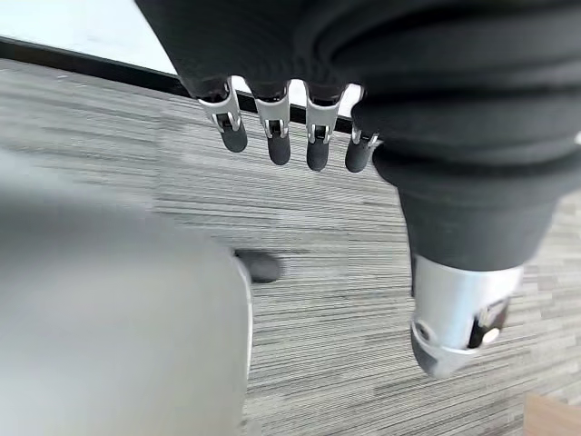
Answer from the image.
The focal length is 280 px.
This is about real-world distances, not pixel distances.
Straight-line distance, the spot at (130, 45) to the spot at (436, 410)? Tell me briefly.
Answer:
I'd say 0.973 meters.
How far back from the lens is the spot at (506, 307)? Tell me briefly.
Answer:
Close to 0.068 meters.
the depth at the spot at (30, 238)? Tell me briefly.
Answer:
0.157 meters, roughly.
Is the spot at (130, 45) less than 0.2 meters from the camera?
Answer:
No
Does the spot at (249, 71) appear deeper in the image than the spot at (162, 140)?
Answer:
No
For this image, is the spot at (436, 410) less than 1.6 meters away from the camera?
Answer:
Yes
Please estimate how far the spot at (128, 292) lies from the spot at (162, 140). Tell me briefly.
Answer:
0.427 meters
How far into the scene is the spot at (128, 292), counting from the camera? Tell me briefly.
Answer:
0.177 meters from the camera.
